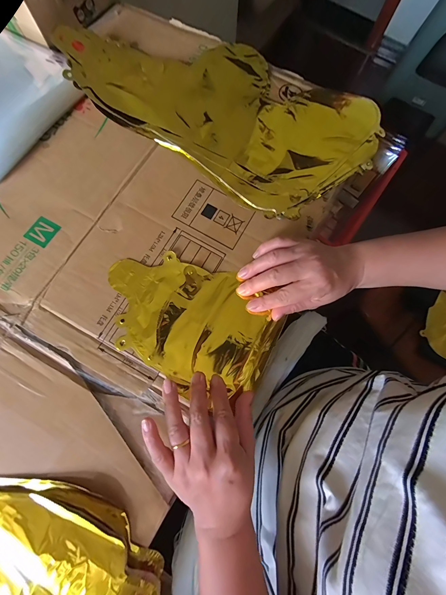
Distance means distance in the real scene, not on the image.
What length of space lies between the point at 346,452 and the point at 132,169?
1.414ft

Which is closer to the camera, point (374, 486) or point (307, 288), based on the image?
point (374, 486)

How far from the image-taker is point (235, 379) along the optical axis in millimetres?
303

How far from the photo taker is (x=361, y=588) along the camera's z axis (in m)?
0.17

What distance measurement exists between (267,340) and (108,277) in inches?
8.10

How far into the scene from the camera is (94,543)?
0.24 metres

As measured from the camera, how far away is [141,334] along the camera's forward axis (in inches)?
11.93

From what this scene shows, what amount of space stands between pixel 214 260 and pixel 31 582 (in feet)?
1.16

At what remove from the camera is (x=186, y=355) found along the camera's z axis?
0.990 feet

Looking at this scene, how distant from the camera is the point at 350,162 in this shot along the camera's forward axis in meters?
0.38

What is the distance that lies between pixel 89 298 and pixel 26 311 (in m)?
0.07

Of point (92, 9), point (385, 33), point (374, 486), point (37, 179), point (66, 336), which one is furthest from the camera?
point (385, 33)

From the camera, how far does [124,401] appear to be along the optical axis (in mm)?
290

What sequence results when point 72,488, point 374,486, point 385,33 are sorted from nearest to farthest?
1. point 374,486
2. point 72,488
3. point 385,33

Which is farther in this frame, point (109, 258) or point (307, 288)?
point (109, 258)

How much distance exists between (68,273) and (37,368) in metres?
0.11

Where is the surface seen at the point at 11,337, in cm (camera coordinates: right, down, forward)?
(-23.8, 4.4, 29.8)

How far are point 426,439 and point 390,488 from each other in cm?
4.6

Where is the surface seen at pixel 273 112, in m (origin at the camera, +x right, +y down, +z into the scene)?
(0.074, -0.270, 0.387)

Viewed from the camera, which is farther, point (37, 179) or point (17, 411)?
point (37, 179)

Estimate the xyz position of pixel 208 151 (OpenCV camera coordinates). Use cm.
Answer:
(-1.9, -20.0, 36.3)

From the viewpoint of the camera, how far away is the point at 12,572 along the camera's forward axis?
0.24m

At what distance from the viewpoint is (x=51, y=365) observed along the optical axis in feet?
0.96
